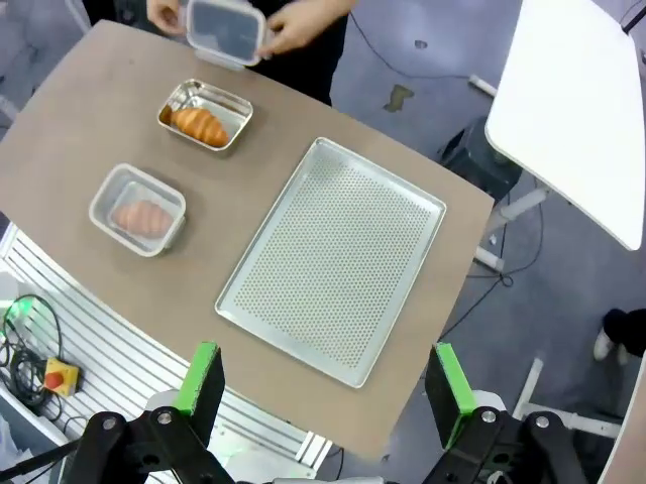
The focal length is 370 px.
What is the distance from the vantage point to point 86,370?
0.721m

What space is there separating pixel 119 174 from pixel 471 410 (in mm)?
738

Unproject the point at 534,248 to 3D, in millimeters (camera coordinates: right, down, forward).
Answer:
(1093, -1, 1681)

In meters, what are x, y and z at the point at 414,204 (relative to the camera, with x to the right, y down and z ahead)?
(0.184, -0.091, 0.725)

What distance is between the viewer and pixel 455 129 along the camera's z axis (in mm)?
1828

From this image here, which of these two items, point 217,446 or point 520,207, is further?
point 520,207

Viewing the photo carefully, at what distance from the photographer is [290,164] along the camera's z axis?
2.376ft

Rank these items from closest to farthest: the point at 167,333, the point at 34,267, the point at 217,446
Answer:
the point at 167,333 → the point at 217,446 → the point at 34,267

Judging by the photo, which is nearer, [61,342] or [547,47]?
[61,342]

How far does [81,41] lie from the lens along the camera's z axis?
76.6 centimetres

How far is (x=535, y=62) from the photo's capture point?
2.857 feet

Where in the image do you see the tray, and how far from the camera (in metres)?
(333, 257), 0.688 metres

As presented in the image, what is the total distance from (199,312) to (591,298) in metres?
2.019

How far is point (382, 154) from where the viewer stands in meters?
0.746

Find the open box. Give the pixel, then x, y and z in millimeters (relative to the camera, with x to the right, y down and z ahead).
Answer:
[204, 113], at (-246, -278, 686)

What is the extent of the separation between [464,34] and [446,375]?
2.573 meters

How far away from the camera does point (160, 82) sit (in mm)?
746

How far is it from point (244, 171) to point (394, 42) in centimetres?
173.7

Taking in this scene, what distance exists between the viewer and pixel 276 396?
62.4 centimetres
